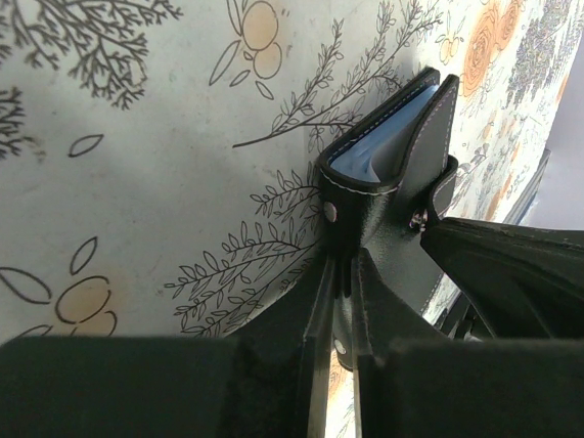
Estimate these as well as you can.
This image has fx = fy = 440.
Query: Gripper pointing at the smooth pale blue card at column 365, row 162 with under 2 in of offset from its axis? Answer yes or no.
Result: Yes.
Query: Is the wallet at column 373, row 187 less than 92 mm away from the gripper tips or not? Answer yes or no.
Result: Yes.
